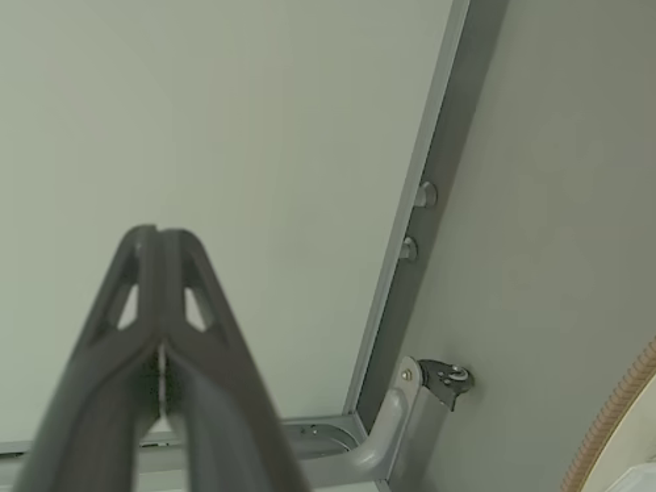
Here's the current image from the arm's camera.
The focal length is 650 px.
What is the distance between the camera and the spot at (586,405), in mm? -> It's roughly 734 mm from the lens.
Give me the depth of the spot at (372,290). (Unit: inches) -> Roughly 37.6 in.
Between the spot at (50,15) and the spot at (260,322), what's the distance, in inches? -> Approximately 20.0 in.
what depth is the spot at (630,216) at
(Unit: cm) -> 66.8 cm or so.
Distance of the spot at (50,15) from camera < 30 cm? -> No
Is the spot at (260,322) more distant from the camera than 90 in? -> No
